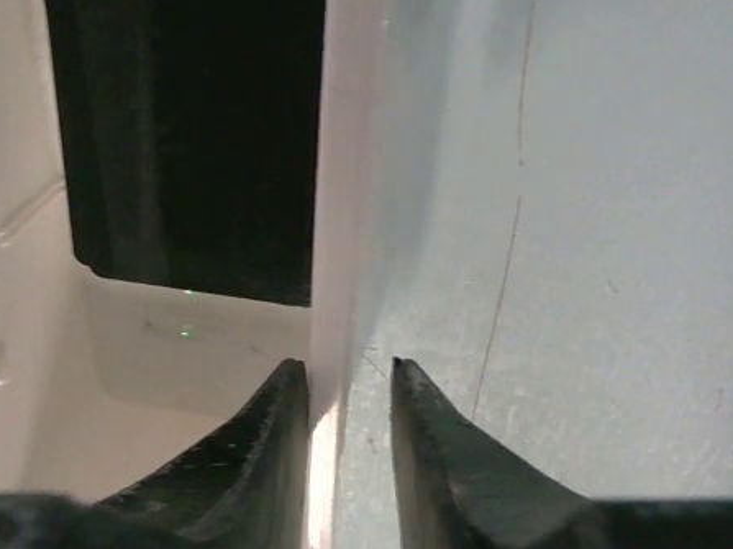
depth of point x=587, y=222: 18 cm
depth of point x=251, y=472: 9 cm
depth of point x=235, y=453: 9 cm
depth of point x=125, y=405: 23 cm
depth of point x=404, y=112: 17 cm
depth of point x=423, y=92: 16 cm
